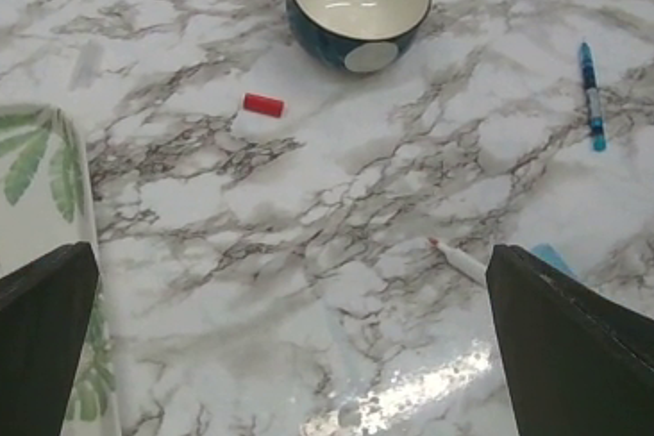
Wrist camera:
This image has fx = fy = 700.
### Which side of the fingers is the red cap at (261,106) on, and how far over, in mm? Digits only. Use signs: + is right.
-39

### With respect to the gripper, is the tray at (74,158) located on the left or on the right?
left

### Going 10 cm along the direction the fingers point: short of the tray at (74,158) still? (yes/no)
yes

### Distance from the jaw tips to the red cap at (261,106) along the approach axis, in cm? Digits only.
30.7

